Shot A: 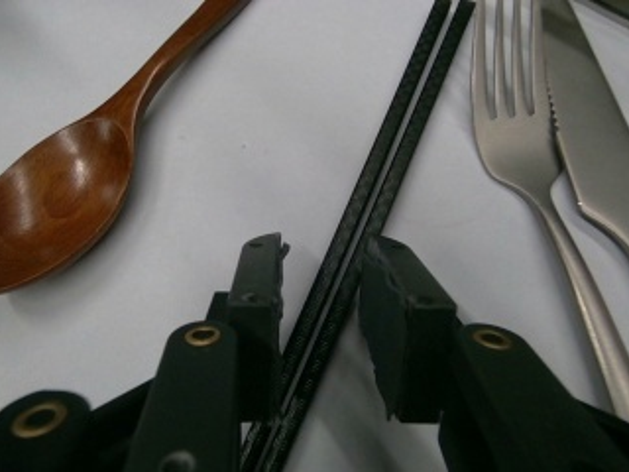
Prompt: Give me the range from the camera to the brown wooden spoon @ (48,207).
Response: 12.6 centimetres

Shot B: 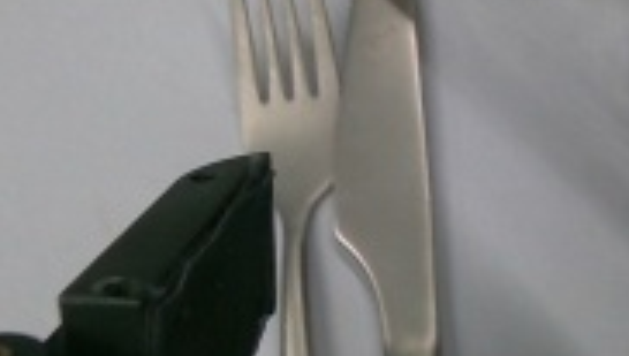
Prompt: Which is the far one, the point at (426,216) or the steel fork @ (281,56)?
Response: The steel fork @ (281,56)

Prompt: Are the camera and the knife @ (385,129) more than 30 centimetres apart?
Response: No

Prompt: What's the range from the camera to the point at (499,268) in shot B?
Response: 15.3 centimetres

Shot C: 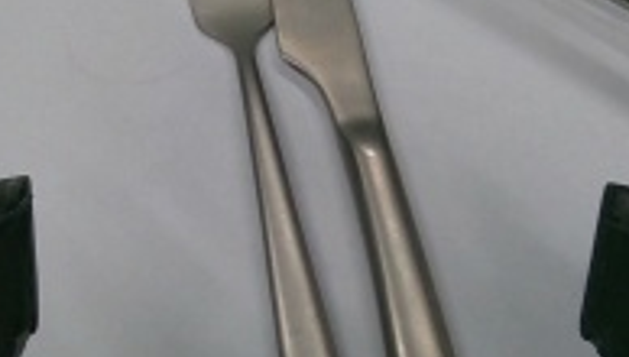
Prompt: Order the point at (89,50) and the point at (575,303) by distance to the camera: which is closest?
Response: The point at (575,303)

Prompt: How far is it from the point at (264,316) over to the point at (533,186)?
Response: 6.5 centimetres

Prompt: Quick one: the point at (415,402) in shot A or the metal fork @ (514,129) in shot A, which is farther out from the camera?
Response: The metal fork @ (514,129) in shot A

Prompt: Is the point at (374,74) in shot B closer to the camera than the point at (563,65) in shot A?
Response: No

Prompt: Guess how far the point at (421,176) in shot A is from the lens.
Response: 13.2 centimetres

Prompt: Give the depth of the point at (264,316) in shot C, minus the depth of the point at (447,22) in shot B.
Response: -3.8 centimetres

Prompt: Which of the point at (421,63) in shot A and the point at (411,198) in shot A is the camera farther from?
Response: The point at (421,63) in shot A

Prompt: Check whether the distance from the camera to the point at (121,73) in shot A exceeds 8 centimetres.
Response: Yes

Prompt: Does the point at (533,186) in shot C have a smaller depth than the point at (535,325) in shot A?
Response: No

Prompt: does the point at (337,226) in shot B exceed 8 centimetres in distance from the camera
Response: Yes

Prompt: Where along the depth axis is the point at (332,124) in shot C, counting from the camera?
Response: 16.7 centimetres

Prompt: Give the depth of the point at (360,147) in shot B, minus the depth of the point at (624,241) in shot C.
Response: 8.1 centimetres

